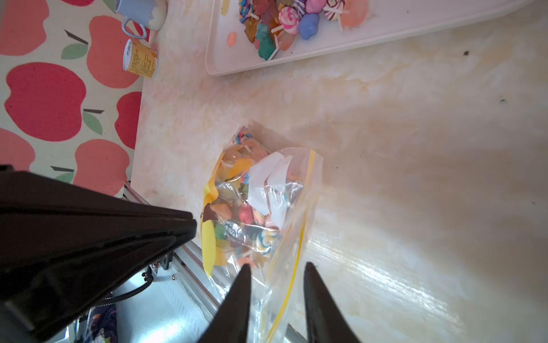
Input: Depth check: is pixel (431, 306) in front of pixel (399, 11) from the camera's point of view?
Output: Yes.
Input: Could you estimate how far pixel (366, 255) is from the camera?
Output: About 6.5 inches.
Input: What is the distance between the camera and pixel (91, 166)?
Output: About 23.3 inches.
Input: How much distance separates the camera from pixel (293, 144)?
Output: About 8.7 inches.
